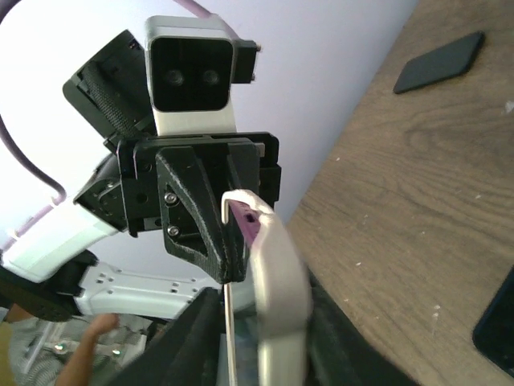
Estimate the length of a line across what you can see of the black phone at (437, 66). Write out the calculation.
Physical size ≈ 14.7 cm
Opposite edges: (394, 85), (480, 48)
Size in the image = √((480 − 394)² + (85 − 48)²) = 94 px
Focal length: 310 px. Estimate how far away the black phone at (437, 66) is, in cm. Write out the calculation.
Distance from the camera = focal length × physical size ÷ size in the image = 310 × 14.7 ÷ 94 = 48.5 cm
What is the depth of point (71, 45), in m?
0.581
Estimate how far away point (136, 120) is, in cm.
23.6
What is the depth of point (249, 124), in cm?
71.2
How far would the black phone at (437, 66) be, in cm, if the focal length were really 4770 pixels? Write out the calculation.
Distance from the camera = focal length × physical size ÷ size in the image = 4770 × 14.7 ÷ 94 = 745.9 cm
